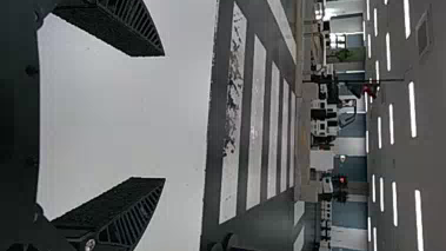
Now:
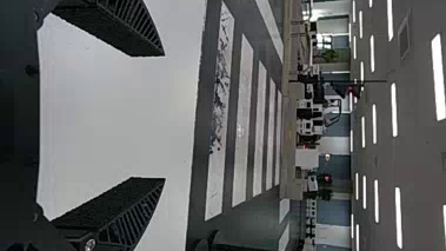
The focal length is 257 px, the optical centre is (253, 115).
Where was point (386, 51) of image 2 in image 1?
[403, 48]
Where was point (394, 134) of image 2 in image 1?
[413, 135]
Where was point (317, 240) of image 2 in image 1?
[332, 243]
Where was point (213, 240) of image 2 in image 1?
[227, 245]
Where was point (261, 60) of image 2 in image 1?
[274, 61]
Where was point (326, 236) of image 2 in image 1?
[342, 239]
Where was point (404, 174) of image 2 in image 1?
[424, 176]
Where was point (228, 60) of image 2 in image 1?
[241, 61]
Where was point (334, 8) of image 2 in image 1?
[348, 7]
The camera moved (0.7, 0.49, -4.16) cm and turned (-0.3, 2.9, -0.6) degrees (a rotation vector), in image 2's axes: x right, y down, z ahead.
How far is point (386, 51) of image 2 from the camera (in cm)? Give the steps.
Match in image 1: (403, 48)
Lens distortion: small
Without the rotation = (403, 48) rotated by (0.3, -2.9, 0.6) degrees = (387, 50)
Disparity in x = 387 - 386 = 1 px, too small to triangulate
Depth by eye ≈ 669.1 cm
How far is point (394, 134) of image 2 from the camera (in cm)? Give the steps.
Match in image 1: (413, 135)
Lens distortion: small
Without the rotation = (413, 135) rotated by (0.3, -2.9, 0.6) degrees = (395, 135)
Disparity in x = 395 - 394 = 1 px, too small to triangulate
Depth by eye ≈ 587.4 cm
